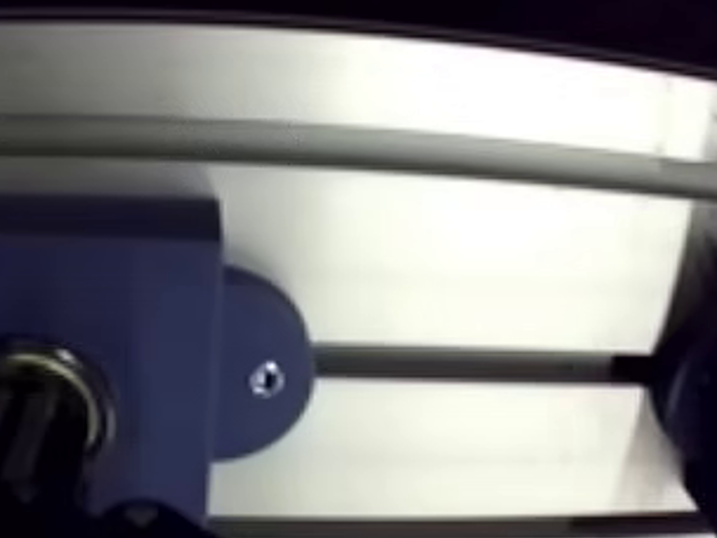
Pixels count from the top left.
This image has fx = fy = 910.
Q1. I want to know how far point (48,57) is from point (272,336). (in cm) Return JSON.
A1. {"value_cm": 7.5}

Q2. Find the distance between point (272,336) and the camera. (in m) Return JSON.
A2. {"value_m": 0.193}

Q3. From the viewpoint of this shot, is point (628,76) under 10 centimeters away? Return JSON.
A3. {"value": false}

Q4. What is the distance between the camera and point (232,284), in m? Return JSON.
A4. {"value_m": 0.188}

